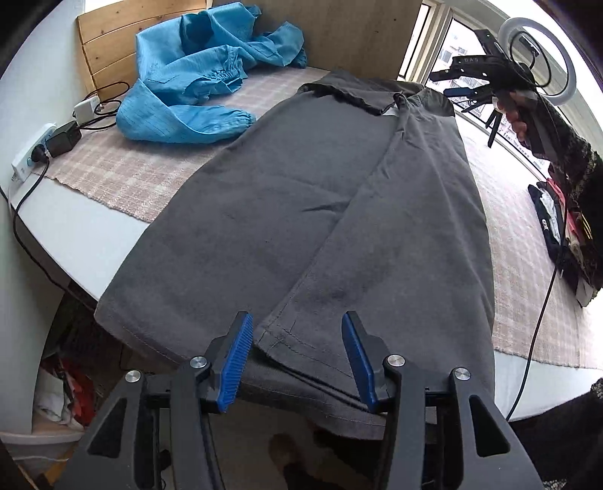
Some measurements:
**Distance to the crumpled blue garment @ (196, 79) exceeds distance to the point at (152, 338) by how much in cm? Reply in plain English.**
By about 12.1 cm.

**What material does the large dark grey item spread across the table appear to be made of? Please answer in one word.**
Fabric

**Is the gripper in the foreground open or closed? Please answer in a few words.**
The gripper is open.

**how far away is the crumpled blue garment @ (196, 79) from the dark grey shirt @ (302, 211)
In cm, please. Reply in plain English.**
Around 27.0 cm.

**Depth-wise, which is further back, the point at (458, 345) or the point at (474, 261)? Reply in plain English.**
My answer is the point at (474, 261).

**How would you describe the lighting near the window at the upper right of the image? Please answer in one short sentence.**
Bright light makes the area around the window appear overexposed.

